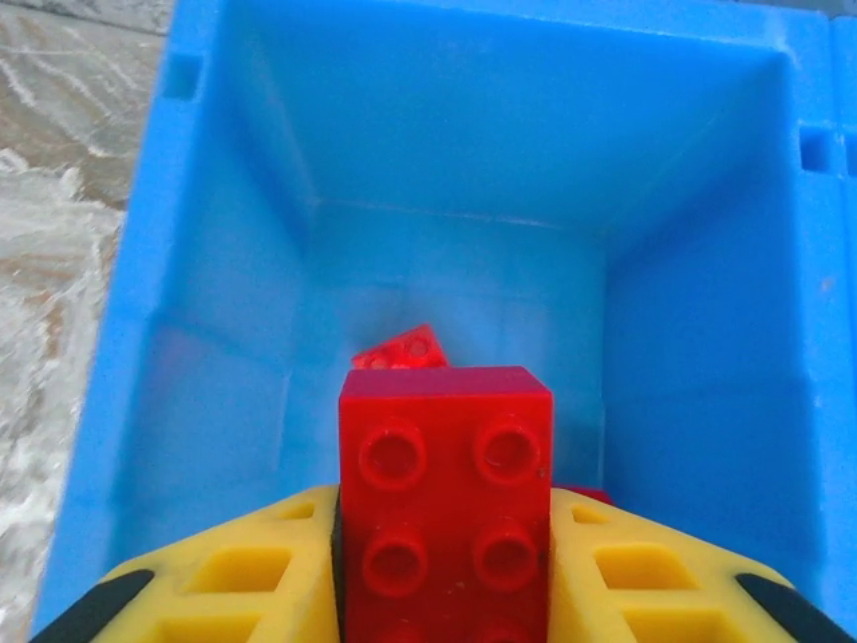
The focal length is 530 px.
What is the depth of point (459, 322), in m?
0.21
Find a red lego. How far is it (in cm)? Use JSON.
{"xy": [445, 489], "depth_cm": 7.4}
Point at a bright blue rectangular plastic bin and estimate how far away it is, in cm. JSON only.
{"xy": [605, 190], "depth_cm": 18.7}
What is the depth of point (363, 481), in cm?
7.3
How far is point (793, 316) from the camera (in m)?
0.11
